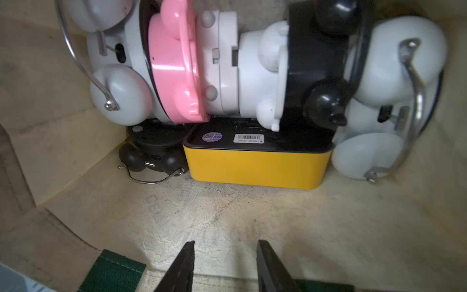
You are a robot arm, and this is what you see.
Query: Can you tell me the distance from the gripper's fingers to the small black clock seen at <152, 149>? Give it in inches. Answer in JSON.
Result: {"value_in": 4.5}
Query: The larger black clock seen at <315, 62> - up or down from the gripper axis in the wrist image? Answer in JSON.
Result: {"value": "up"}
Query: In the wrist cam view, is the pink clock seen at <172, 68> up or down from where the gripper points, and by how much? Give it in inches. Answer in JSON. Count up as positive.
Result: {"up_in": 3.4}
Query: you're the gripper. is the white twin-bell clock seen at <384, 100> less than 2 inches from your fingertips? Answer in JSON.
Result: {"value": false}
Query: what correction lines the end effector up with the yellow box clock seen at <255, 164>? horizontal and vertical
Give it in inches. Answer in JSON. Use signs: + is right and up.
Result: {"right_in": 0.9, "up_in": 0.6}
